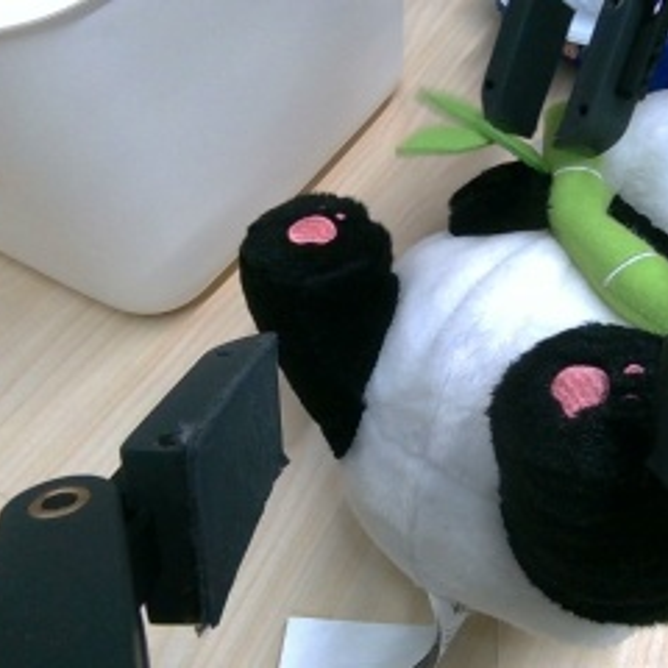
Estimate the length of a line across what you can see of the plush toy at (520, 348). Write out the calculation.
True size: about 16.3 cm
Opposite edges: (406, 571), (651, 96)
Size in pixels = sqrt((651 - 406)^2 + (571 - 96)^2) = 534 px
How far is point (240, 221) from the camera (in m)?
0.293
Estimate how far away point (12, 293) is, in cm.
30.4
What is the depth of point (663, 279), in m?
0.153
